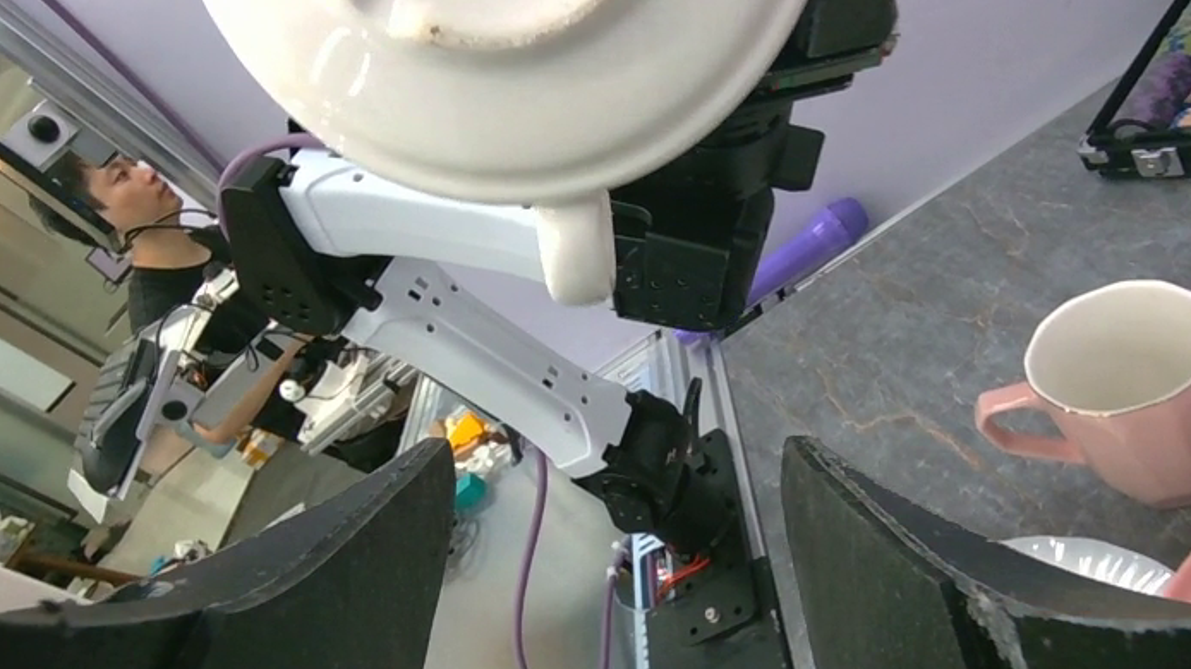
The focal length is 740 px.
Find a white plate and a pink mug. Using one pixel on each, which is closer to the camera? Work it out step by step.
White plate: at (513, 76), depth: about 11.6 cm
Pink mug: at (1160, 458), depth: about 35.7 cm
Compare the depths: 11.6 < 35.7
Answer: white plate
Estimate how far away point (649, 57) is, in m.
0.115
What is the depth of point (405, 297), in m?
0.461
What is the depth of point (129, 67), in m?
0.681
